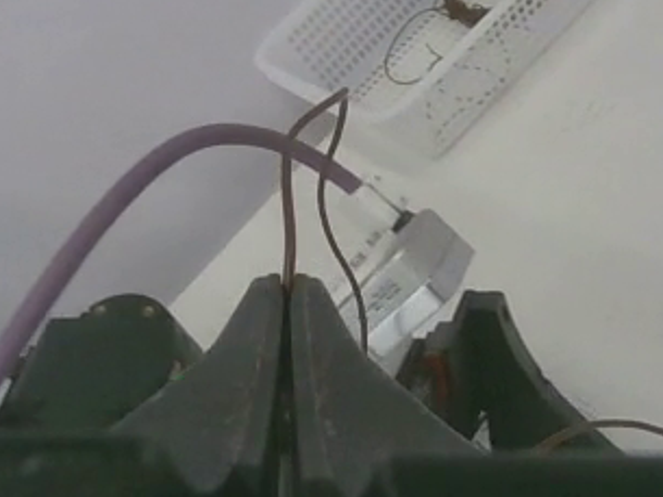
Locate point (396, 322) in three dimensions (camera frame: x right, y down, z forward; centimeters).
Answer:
(2.1, 2.4, 28.1)

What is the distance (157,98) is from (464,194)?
13.08 inches

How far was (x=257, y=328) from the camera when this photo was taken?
112 millimetres

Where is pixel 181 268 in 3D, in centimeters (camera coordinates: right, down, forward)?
(-17.1, 2.2, 95.8)

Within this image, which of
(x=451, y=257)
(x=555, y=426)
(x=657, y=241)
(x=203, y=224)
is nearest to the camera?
(x=451, y=257)

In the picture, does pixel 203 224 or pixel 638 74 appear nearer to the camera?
pixel 638 74

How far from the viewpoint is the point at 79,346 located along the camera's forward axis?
11.54 inches

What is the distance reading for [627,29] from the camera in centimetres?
78.8

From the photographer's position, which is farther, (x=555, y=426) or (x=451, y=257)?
(x=555, y=426)

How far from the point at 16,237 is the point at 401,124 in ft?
1.31

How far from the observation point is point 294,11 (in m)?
0.91

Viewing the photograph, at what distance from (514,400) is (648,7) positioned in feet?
1.84

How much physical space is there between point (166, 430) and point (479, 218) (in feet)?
2.22

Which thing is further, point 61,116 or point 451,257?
point 61,116

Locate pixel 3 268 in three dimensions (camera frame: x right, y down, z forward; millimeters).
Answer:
(-330, 20, 839)

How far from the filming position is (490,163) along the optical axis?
2.537ft

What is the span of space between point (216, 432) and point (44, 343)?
0.24m

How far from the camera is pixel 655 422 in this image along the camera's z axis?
0.56 meters

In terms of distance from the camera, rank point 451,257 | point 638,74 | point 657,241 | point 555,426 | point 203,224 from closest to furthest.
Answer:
point 451,257 < point 555,426 < point 657,241 < point 638,74 < point 203,224

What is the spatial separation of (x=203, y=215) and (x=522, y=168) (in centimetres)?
37.1

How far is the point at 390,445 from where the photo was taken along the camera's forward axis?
0.08 metres

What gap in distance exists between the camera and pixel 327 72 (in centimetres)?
94.0

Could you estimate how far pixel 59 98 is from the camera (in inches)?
31.77
